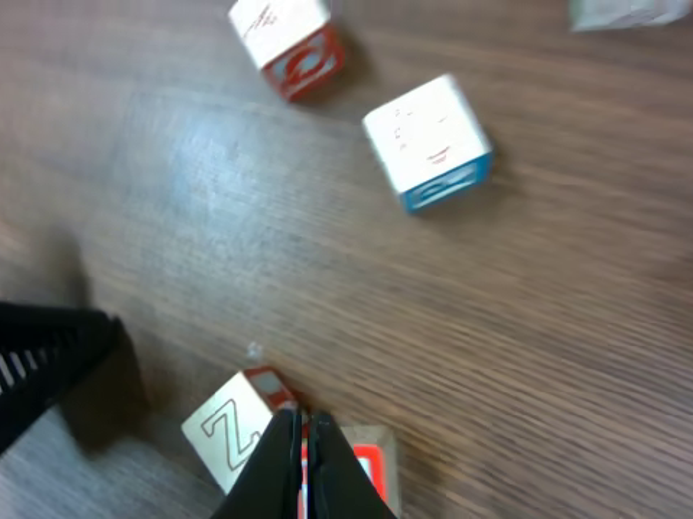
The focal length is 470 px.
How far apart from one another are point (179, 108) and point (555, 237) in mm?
163

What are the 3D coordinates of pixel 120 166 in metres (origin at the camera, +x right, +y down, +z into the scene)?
(-0.105, -0.043, 0.209)

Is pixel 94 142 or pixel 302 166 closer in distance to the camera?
pixel 302 166

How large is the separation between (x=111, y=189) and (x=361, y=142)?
11.8cm

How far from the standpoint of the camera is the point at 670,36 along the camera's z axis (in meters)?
0.167

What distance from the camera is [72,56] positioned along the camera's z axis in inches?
8.80

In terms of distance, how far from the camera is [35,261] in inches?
8.37

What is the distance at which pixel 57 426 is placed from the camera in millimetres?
199

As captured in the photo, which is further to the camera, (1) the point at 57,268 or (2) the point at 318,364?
(1) the point at 57,268

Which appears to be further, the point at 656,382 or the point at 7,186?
the point at 7,186

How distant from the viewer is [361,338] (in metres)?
0.176

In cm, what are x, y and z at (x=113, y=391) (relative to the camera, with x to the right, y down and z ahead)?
(-10.2, 5.8, 19.5)

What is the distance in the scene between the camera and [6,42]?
0.771 feet

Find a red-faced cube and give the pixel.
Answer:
(376, 472)

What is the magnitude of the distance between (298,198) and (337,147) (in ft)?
0.083

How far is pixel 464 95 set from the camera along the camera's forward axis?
17.9cm

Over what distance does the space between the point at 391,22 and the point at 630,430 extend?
169 mm

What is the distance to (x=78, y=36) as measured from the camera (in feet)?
0.737
